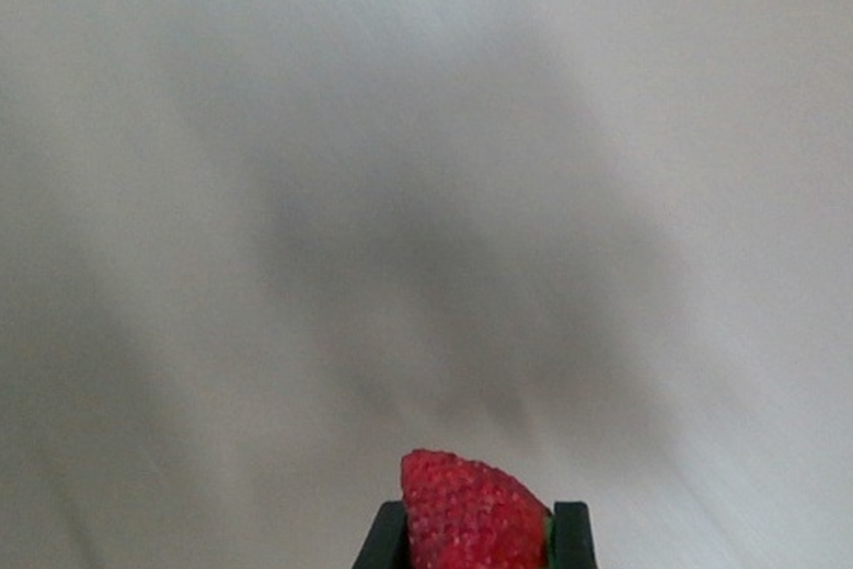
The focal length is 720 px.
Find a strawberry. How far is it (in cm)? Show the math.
Location: (480, 532)
Endpoints: (411, 544), (549, 539)
Apparent size = sqrt((549 - 411)**2 + (544 - 539)**2) = 138 px
Actual size ~ 2.7 cm
Distance from the camera = focal length * actual size / apparent size = 720 * 2.7 / 138 = 14.1 cm
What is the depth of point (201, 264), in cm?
23.3
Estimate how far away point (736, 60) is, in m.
0.228
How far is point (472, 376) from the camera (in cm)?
22.5
